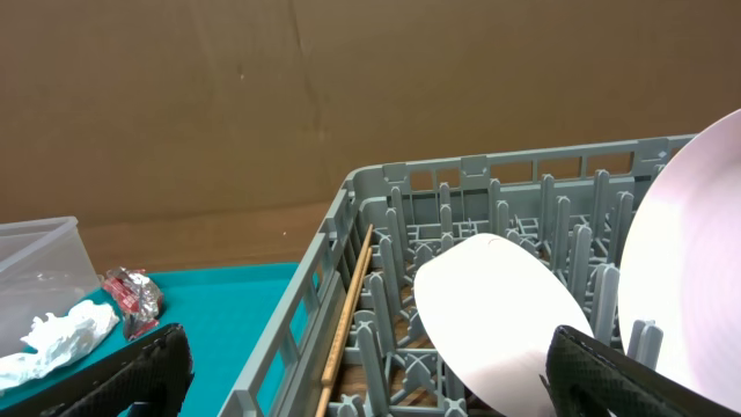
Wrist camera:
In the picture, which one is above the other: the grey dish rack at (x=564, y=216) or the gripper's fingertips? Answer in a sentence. The grey dish rack at (x=564, y=216) appears above the gripper's fingertips in the picture.
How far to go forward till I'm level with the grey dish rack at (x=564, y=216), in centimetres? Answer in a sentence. Along where the gripper points, the separation between its tips and the grey dish rack at (x=564, y=216) is 25.0 centimetres.
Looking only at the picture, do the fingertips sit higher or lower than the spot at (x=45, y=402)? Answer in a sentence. The fingertips are higher in the picture.
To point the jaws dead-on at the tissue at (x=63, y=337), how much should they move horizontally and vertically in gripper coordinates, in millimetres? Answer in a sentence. To line the gripper up with the tissue at (x=63, y=337) in its own frame, it should move 297 millimetres to the left and 195 millimetres down.
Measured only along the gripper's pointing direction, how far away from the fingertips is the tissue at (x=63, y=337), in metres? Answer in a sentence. The fingertips would draw even with the tissue at (x=63, y=337) after a forward move of 0.203 metres.
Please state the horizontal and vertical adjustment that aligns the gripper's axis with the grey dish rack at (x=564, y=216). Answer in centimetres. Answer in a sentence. To line the gripper up with the grey dish rack at (x=564, y=216) in its own frame, it should move 18.6 centimetres to the right and 8.4 centimetres down.
